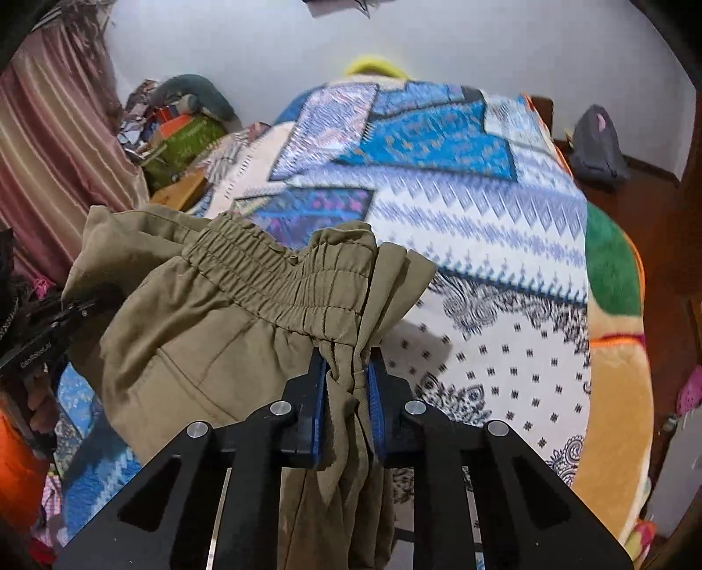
**Of the point at (450, 341) and the point at (198, 181), which is a longer way from the camera?**
point at (198, 181)

**The point at (561, 248) vs the point at (387, 419), which is nearer the lens?**
point at (387, 419)

**quick q: the point at (416, 195) farther from cam than the point at (452, 115)? Reply YES or NO.**
NO

**Range to the point at (273, 341) in inches?**
5.7

**Say how far the point at (198, 181) is from the point at (561, 248). I need it in inches.**
35.6

**Work out how far the point at (416, 195) is from the point at (273, 341). I need it in inches.**
7.6

